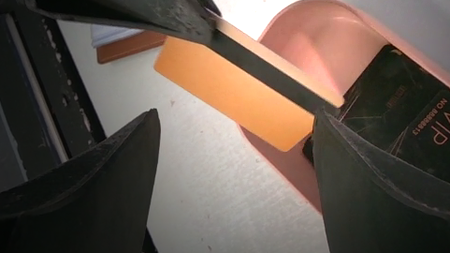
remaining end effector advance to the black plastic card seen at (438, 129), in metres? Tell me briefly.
0.031 m in the pointing direction.

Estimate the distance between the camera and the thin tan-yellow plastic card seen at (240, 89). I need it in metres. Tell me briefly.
0.203 m.

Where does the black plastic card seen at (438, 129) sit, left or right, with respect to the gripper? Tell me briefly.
Should be right.

